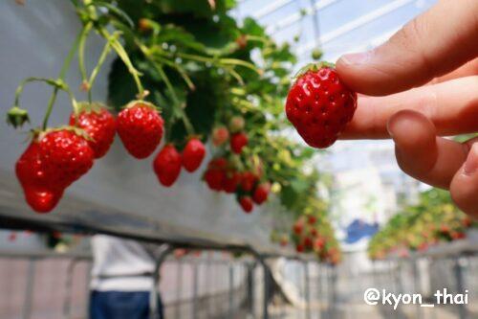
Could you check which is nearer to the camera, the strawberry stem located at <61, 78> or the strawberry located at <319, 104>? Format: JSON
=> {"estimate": "strawberry"}
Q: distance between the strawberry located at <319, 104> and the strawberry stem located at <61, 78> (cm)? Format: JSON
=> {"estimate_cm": 14.7}
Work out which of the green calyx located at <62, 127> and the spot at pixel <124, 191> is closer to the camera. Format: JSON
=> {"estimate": "green calyx located at <62, 127>"}
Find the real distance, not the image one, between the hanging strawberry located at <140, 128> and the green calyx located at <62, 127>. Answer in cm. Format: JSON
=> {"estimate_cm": 4.8}
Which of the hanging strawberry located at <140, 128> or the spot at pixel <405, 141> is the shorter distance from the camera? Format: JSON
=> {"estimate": "spot at pixel <405, 141>"}
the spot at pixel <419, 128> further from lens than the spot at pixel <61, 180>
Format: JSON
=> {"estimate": false}
